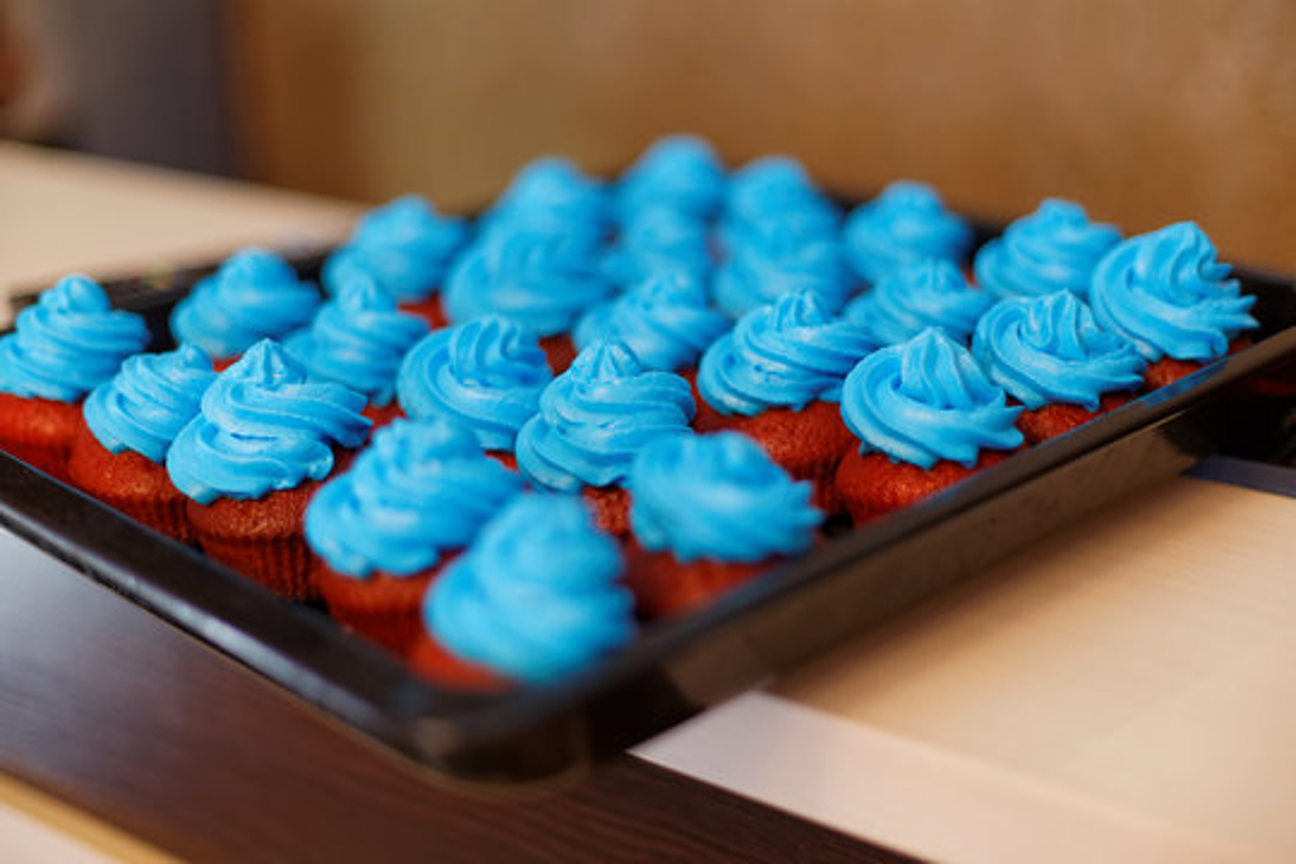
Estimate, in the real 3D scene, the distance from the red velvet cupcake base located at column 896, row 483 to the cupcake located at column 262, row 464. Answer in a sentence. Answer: The straight-line distance between the red velvet cupcake base located at column 896, row 483 and the cupcake located at column 262, row 464 is 20.5 centimetres.
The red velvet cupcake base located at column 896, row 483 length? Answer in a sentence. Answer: The object referred to as the red velvet cupcake base located at column 896, row 483 is roughly 5.6 centimetres long.
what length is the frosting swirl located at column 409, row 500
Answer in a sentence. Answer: At its longest, the frosting swirl located at column 409, row 500 measures roughly 6.0 centimetres.
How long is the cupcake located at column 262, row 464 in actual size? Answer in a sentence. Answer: The estimate for the length of the cupcake located at column 262, row 464 is 7.2 centimetres.
